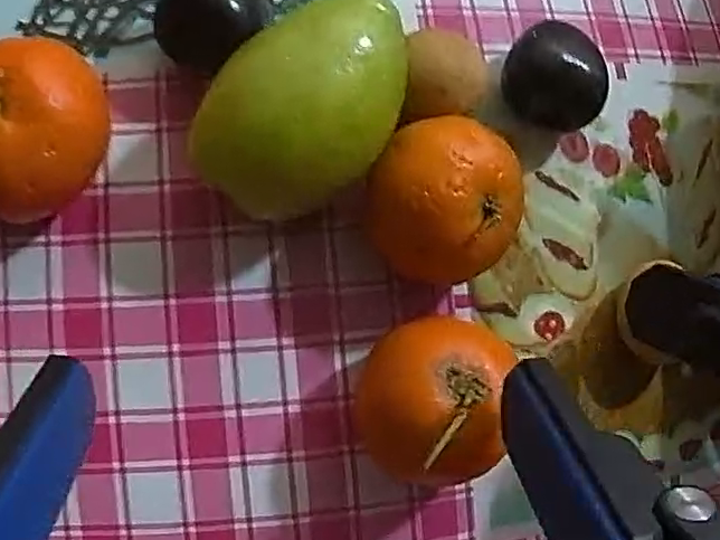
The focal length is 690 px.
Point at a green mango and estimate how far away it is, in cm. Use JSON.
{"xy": [296, 116], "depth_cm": 13.0}
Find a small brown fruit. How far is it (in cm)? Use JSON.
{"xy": [446, 66], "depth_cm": 15.4}
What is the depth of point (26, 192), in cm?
13.2
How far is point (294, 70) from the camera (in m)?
0.131
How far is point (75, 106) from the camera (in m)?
0.135
